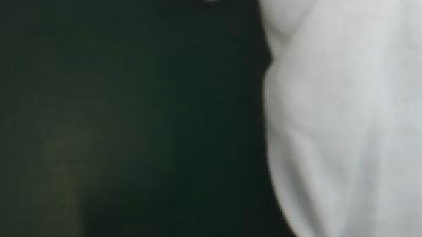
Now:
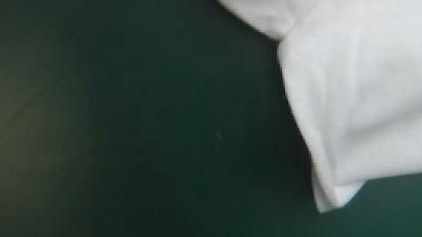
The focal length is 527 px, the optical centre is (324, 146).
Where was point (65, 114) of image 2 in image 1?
out of view
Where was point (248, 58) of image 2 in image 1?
out of view
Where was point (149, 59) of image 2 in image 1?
out of view
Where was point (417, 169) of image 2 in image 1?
out of view
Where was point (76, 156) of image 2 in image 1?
out of view
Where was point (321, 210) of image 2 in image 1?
out of view
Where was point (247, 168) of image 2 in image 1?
out of view
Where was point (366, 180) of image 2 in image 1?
out of view
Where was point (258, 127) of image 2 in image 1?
out of view
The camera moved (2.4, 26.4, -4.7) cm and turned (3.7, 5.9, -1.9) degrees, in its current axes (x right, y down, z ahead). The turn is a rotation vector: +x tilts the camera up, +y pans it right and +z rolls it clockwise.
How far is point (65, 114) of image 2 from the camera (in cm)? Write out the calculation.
In image 1: out of view, so can't triangulate
Depth ≈ 19.9 cm
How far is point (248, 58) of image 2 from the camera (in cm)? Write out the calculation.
In image 1: out of view, so can't triangulate
Depth ≈ 20.7 cm
